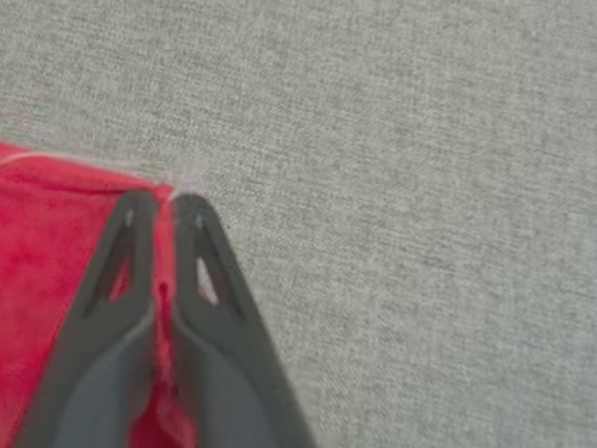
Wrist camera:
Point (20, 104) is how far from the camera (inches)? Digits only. 5.9
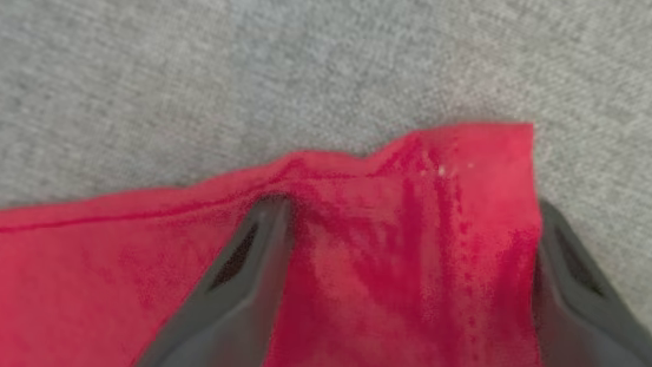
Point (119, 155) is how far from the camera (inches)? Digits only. 3.7
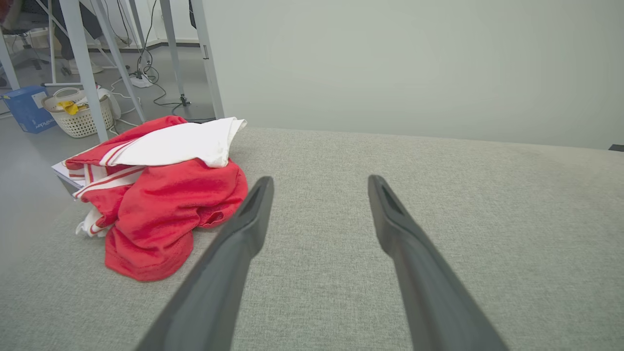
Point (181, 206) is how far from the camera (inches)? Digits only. 8.5
